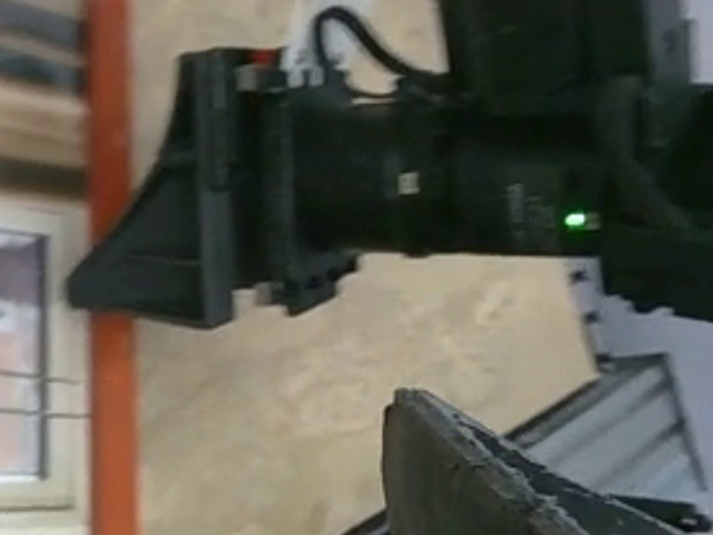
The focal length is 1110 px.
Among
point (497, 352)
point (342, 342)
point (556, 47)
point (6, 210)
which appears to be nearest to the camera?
point (556, 47)

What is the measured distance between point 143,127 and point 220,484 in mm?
171

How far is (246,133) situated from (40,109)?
0.390 feet

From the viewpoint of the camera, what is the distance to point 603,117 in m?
0.358

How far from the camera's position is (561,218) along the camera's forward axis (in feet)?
1.256

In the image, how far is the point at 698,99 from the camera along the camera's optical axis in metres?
0.376

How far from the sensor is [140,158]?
0.512 metres

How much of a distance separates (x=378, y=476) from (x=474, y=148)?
10.15 inches

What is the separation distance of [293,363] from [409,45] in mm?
226

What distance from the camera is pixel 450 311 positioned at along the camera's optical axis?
66.7 cm

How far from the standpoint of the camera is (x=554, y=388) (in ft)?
2.399

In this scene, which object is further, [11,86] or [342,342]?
[342,342]

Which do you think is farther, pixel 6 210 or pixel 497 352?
pixel 497 352

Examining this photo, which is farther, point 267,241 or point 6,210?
point 6,210

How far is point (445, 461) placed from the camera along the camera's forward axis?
0.125 meters

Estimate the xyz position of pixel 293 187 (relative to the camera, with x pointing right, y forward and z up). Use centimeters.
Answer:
(-2.4, 40.8, 2.9)

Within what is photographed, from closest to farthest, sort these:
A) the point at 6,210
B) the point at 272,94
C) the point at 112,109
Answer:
1. the point at 272,94
2. the point at 6,210
3. the point at 112,109

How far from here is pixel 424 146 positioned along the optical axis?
0.394 meters

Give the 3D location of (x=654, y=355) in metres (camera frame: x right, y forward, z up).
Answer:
(0.201, 0.835, -0.060)

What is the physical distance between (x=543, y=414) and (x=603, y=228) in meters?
0.362

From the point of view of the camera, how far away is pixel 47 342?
45.4cm

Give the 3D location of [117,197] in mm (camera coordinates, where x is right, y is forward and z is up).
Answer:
(-108, 490, 31)

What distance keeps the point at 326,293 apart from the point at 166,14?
188mm
